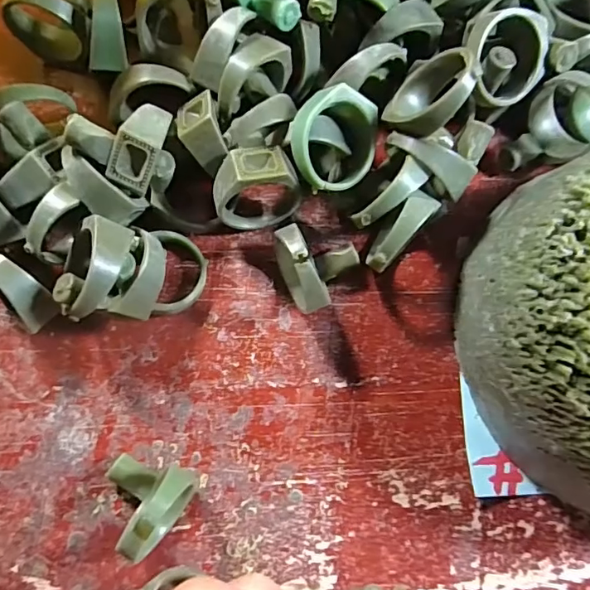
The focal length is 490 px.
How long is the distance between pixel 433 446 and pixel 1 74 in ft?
0.63

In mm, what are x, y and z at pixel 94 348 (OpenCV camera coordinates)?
(-64, 17, 154)

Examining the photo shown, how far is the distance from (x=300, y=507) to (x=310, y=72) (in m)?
0.14

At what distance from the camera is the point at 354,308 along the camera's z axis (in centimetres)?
16.0

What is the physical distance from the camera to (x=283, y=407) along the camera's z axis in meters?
0.15

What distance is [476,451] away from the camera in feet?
0.50

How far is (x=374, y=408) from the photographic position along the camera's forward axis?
0.504 feet

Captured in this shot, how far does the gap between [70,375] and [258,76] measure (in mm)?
111

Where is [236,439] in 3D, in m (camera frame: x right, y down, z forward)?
(-0.018, 0.045, 0.150)

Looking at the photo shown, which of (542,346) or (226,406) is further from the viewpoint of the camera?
(226,406)

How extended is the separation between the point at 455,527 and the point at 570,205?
0.10 metres

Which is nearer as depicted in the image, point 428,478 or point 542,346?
point 542,346

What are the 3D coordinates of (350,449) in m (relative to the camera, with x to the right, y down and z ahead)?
(0.017, 0.048, 0.151)

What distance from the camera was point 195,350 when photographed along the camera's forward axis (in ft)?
0.51

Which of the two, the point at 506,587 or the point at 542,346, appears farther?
the point at 506,587

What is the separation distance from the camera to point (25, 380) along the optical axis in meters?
0.15

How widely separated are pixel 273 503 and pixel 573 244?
108 mm

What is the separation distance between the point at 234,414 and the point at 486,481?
7.9cm

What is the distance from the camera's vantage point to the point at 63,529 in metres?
0.14

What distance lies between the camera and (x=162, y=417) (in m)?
0.15

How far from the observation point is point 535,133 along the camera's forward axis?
0.553ft
